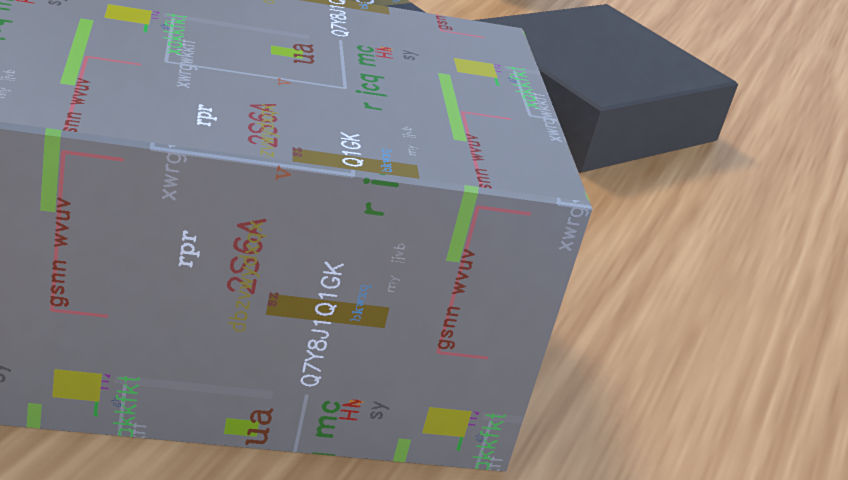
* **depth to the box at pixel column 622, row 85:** 37.2cm
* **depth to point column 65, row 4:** 24.2cm
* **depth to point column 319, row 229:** 21.7cm
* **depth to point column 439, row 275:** 22.5cm
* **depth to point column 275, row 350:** 23.0cm
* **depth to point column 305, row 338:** 22.9cm
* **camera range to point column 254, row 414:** 23.8cm
